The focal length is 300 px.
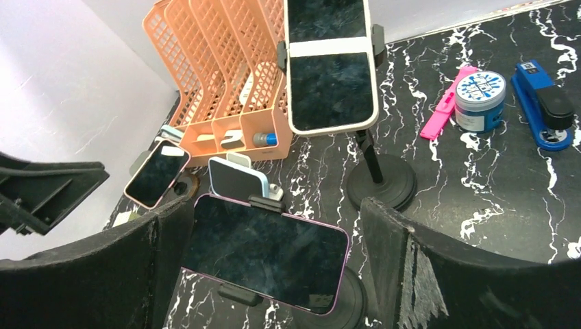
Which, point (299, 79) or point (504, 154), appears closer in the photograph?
point (299, 79)

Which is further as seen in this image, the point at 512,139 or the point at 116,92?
the point at 116,92

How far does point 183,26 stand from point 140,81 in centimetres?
29.4

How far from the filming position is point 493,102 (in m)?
0.413

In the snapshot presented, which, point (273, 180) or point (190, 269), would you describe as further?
point (273, 180)

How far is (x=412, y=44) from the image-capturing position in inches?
25.24

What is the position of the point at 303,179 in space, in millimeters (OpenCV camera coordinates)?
(23, 22, 575)

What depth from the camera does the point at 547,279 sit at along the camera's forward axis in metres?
0.045

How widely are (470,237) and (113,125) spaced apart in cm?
94.6

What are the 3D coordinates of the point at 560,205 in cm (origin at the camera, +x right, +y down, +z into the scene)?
(33.5, 4.7, 36.6)

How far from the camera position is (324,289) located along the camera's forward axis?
9.21 inches

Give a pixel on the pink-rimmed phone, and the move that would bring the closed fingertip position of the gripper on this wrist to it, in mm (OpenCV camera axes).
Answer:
(264, 253), offset (-14, 55, 101)

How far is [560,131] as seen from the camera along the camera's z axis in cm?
40.2

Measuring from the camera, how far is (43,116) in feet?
2.430

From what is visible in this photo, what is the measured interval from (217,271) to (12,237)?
0.725 m

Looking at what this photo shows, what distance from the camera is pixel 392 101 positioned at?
58.0 centimetres

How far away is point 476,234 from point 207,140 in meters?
0.558

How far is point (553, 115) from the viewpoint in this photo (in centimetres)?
37.0
